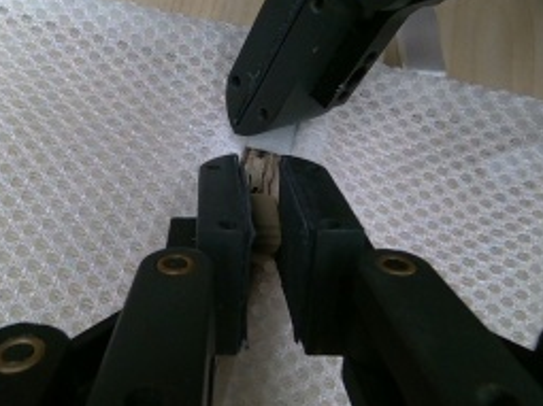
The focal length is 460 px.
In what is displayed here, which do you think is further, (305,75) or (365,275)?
(305,75)

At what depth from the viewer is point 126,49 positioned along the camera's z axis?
0.408ft

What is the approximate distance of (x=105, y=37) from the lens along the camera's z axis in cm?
12.4

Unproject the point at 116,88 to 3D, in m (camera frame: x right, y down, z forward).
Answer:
(-0.042, -0.031, 0.121)

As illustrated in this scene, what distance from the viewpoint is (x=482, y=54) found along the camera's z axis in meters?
0.146

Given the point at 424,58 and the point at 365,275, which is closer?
the point at 365,275

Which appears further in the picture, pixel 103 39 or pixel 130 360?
pixel 103 39

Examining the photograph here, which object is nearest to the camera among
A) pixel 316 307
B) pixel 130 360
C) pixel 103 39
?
pixel 130 360

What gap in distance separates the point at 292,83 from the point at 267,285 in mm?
47

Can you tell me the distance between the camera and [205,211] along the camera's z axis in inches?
2.82

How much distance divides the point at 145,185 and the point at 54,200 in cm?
2.2

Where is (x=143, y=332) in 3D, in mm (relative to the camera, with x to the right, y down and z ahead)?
(-15, 15, 52)

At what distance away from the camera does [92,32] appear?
0.406ft

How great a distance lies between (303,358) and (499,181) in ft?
0.230

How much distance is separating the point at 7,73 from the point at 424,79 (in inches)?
4.38

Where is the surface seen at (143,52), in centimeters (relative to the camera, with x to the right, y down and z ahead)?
(-3.6, -4.2, 12.6)

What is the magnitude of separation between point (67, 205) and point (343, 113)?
2.97 inches

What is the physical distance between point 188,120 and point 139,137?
0.014 m

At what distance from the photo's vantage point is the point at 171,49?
12.7 centimetres

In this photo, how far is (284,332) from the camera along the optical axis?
4.25 inches

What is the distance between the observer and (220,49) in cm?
12.9

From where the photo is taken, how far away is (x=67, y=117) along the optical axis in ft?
0.379

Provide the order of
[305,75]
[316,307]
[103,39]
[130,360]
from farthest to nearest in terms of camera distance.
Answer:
[103,39] → [305,75] → [316,307] → [130,360]
